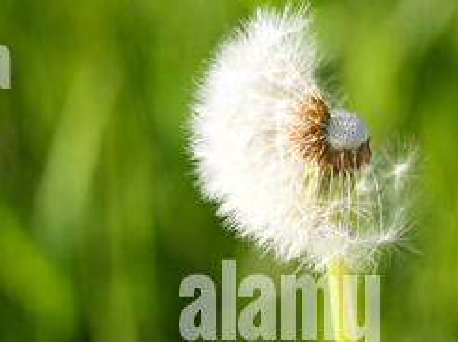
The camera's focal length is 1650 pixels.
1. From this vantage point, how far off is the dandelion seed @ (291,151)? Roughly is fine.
about 26cm
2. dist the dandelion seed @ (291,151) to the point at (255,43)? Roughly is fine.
about 3cm
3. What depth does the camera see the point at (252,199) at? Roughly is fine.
about 26cm
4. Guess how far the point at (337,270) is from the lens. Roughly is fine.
about 25cm
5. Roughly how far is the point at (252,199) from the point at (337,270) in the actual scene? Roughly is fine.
about 2cm
